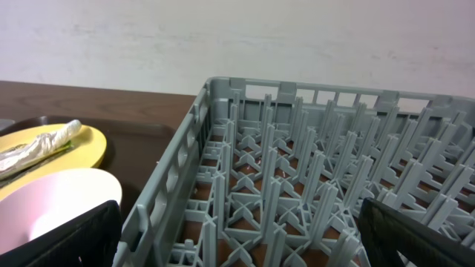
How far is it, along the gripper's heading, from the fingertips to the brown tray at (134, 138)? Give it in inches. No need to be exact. 13 inches.
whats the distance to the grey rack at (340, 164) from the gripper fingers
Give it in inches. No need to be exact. 11 inches.
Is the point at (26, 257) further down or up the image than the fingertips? Down.
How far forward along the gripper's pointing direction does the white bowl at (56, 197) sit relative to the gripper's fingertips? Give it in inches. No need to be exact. 6 inches.
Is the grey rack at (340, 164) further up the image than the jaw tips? Yes.
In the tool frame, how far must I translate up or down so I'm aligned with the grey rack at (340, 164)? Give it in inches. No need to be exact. 4 inches down.
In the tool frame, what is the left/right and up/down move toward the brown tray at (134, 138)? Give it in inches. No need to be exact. 7 inches to the left, then 5 inches down.
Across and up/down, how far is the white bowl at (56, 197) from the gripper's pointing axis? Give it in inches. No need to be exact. 8 inches to the left, then 4 inches down.
